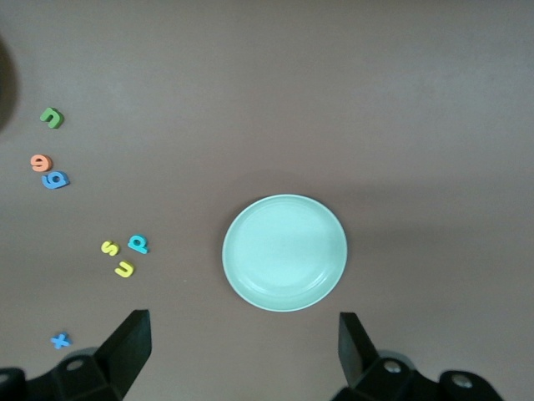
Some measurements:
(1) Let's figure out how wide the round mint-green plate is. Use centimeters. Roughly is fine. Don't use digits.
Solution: Twenty centimetres.
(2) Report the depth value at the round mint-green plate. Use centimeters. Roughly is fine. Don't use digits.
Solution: Fifty-three centimetres.
